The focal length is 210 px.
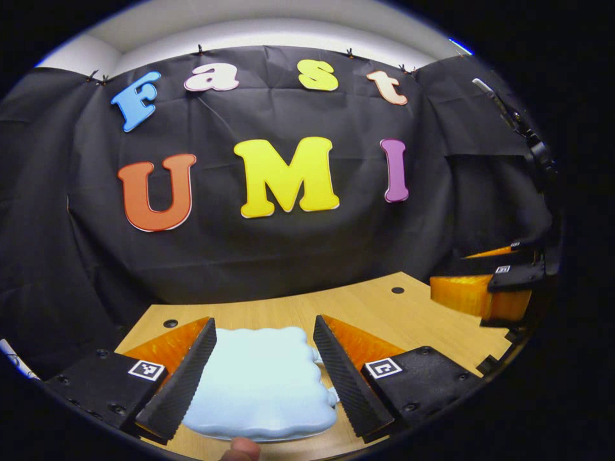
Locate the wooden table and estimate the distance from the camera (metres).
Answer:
[372, 307], 0.615 metres

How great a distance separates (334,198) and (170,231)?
0.601 m

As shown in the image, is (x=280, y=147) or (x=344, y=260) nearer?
(x=280, y=147)

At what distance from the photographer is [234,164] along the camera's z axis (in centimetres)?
63.4

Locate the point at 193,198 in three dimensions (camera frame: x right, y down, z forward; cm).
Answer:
(-37.9, -12.6, 60.7)

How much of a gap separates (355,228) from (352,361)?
731 millimetres

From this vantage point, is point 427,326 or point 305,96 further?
point 305,96

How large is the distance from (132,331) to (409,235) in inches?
45.12

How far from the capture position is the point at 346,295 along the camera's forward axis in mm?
710

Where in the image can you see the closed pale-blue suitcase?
(262, 384)

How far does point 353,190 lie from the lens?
2.503 ft

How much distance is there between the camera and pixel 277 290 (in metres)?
0.752

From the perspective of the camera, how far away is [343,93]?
2.383ft

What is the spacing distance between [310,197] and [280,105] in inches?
17.05

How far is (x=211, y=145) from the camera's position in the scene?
0.606m

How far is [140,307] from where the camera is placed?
23.18 inches

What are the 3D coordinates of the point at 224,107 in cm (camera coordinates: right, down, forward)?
(-28.3, -53.4, 59.5)

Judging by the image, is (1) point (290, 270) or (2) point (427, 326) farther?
(1) point (290, 270)

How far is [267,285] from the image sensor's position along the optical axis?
735 mm
